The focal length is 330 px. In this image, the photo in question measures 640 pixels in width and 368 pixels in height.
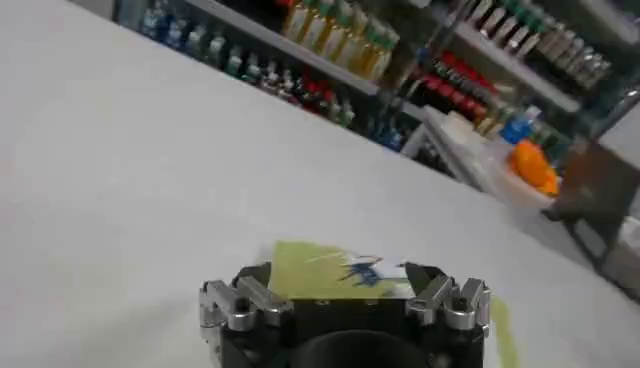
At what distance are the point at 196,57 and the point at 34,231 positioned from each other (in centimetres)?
109.7

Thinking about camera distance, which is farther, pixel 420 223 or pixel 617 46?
pixel 617 46

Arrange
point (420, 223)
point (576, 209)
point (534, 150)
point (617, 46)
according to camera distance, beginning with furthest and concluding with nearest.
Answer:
point (617, 46)
point (534, 150)
point (576, 209)
point (420, 223)

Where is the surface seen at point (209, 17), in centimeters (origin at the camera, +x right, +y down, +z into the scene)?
(-43.9, -67.1, 128.9)

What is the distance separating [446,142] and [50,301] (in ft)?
3.544

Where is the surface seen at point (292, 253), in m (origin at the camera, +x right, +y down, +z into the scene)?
(-0.027, 0.062, 0.313)

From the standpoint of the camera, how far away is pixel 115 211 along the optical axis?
253 mm

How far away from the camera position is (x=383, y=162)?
602mm

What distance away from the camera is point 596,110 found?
60.70 inches

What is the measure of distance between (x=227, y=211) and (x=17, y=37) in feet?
0.978

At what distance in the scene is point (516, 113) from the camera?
1.580 meters

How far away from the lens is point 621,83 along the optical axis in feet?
4.931

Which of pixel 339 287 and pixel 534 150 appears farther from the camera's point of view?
pixel 534 150

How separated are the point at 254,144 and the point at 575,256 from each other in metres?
0.816

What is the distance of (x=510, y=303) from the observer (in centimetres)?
45.1

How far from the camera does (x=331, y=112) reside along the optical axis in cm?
137.1

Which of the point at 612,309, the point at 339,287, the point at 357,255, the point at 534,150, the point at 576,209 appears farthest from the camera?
the point at 534,150

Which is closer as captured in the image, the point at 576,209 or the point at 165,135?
the point at 165,135

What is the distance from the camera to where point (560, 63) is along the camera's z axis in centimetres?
145.0

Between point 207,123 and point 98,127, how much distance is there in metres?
0.122

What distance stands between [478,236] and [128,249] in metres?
0.531

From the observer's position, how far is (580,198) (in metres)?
0.905

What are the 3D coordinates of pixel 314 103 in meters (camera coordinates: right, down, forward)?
(-0.027, -0.342, 1.334)
